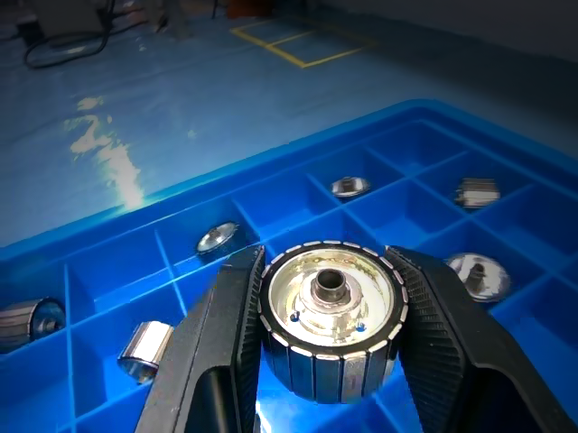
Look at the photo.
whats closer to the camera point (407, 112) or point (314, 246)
It's point (314, 246).

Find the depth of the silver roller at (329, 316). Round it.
About 8 cm from the camera.

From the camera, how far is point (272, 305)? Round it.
About 8 cm.

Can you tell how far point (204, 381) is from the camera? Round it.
About 6 cm.

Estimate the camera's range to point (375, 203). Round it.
Roughly 23 cm from the viewpoint.

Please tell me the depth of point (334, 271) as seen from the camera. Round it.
The depth is 8 cm.

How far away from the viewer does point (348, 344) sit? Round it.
It's 7 cm away.

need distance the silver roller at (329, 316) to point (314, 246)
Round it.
The distance is about 2 cm.

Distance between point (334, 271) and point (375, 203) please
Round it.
Roughly 15 cm in a straight line.

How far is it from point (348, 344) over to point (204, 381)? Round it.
I get 3 cm.

